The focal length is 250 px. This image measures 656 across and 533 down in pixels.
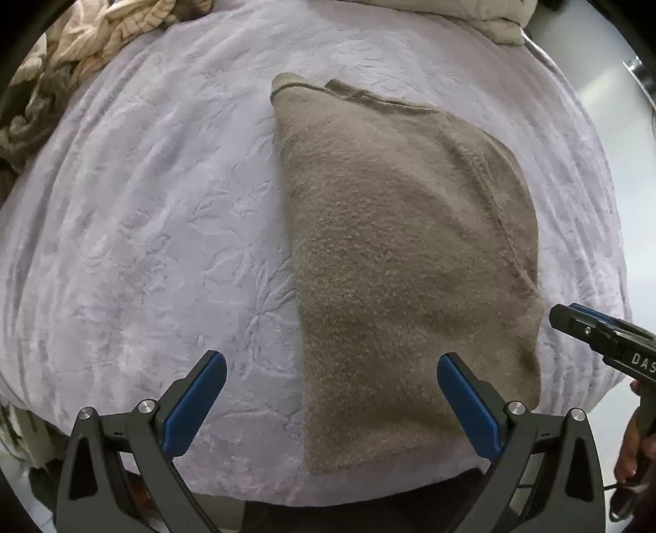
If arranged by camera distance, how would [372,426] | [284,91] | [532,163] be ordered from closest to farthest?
[372,426], [284,91], [532,163]

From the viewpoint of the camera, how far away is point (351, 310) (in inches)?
5.63

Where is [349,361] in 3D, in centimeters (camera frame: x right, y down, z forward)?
(1.0, 4.6, 13.9)

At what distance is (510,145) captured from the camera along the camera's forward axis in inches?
9.13

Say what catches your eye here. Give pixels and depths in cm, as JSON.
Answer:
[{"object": "folded fuzzy taupe sweater", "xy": [401, 254], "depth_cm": 14.6}]

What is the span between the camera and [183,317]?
169 millimetres

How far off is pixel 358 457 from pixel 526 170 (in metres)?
0.358

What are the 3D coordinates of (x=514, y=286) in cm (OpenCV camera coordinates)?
(15.1, 0.6, 16.9)

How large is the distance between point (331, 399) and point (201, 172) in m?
0.201

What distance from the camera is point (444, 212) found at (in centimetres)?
16.0

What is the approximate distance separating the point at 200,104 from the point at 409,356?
292 millimetres

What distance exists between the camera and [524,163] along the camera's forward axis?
0.761 feet

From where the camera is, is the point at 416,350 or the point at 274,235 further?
the point at 274,235

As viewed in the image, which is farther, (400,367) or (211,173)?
(211,173)

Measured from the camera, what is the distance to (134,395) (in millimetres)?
155

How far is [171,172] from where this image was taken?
0.184m

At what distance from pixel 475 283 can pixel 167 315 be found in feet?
0.771

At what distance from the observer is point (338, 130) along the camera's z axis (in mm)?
155
